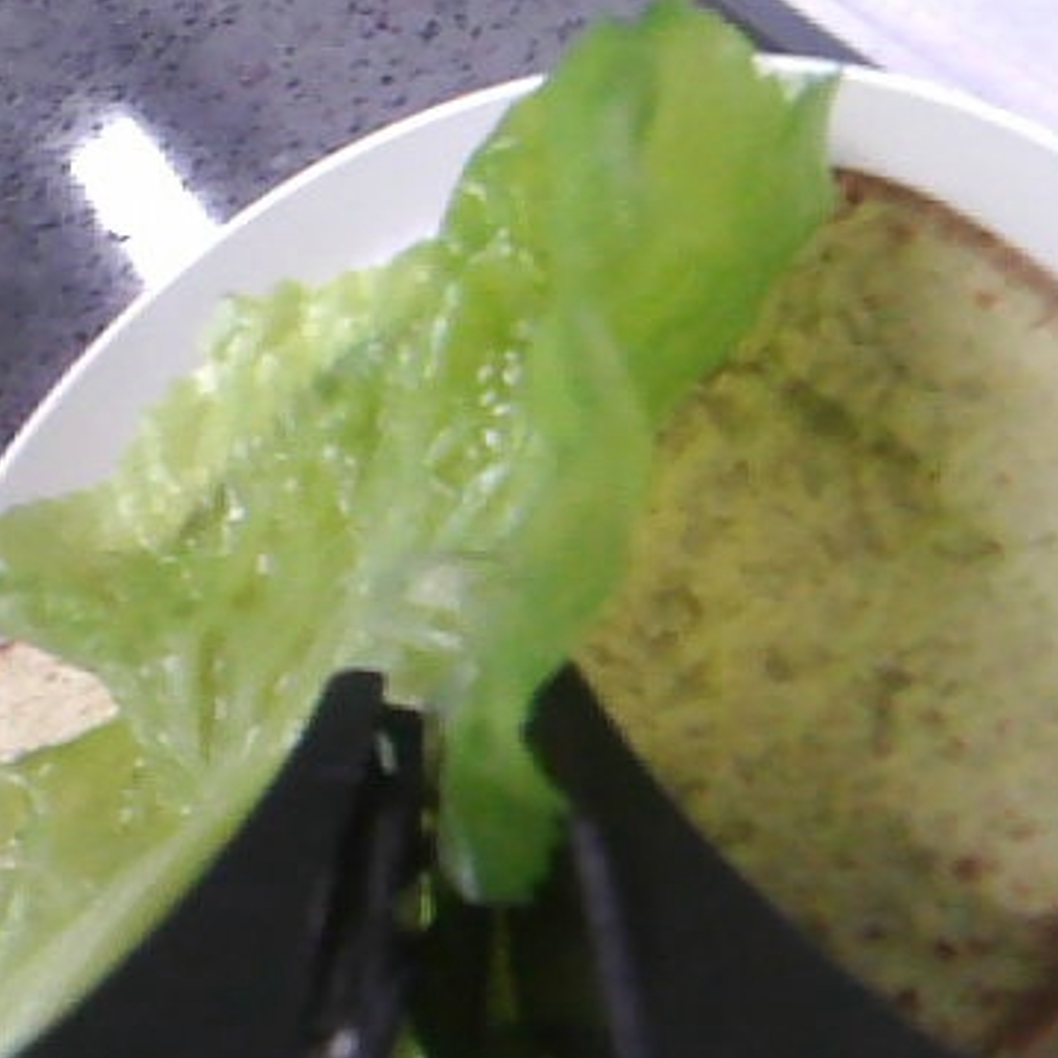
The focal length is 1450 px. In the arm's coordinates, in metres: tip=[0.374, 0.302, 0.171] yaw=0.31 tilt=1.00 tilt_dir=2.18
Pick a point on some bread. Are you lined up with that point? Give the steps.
Bread: at (953, 640)
Where the gripper would land, going straight down: (467, 776)
Error right in the picture ≈ 0.036 m
Error up in the picture ≈ 0.017 m
Picture right, in the arm's axes = (cos(yaw), sin(yaw)) = (cos(0.31), sin(0.31)) = (0.952, 0.305)
Picture up, in the arm's axes = (-sin(yaw), cos(yaw)) = (-0.305, 0.952)
Move = error right × picture right + error up × picture up = 0.036 × (0.952, 0.305) + 0.017 × (-0.305, 0.952) = (0.029, 0.027) m
Goal = tip + move = (0.374, 0.302) + (0.029, 0.027) = (0.403, 0.329) m
Distance to move = √(0.029² + 0.027²) = 0.040 m
Lined up (within 0.02 m)? 0.040 ≥ 0.02, so no
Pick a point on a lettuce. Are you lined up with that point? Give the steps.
Lettuce: at (396, 470)
Where the gripper would land, going straight down: (467, 776)
Error right in the picture ≈ -0.003 m
Error up in the picture ≈ 0.026 m
Picture right, in the arm's axes = (cos(yaw), sin(yaw)) = (cos(0.31), sin(0.31)) = (0.952, 0.305)
Picture up, in the arm's axes = (-sin(yaw), cos(yaw)) = (-0.305, 0.952)
Move = error right × picture right + error up × picture up = -0.003 × (0.952, 0.305) + 0.026 × (-0.305, 0.952) = (-0.011, 0.024) m
Goal = tip + move = (0.374, 0.302) + (-0.011, 0.024) = (0.363, 0.326) m
Distance to move = √((-0.011)² + 0.024²) = 0.026 m
Lined up (within 0.02 m)? 0.026 ≥ 0.02, so no
